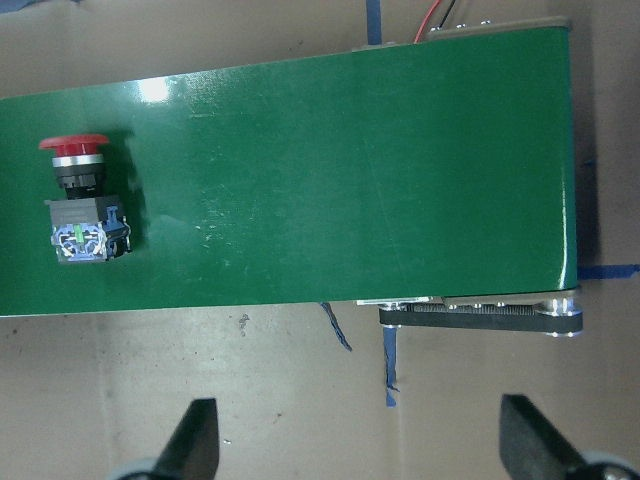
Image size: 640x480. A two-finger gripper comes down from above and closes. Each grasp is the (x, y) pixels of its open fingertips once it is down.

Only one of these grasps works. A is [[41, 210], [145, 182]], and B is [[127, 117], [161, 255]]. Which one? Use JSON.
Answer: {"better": "A", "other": "misses"}

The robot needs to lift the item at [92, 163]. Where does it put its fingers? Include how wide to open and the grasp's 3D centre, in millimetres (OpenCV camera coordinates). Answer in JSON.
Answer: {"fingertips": [[73, 132], [106, 266]], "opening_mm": 90, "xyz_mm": [-152, -26, 304]}

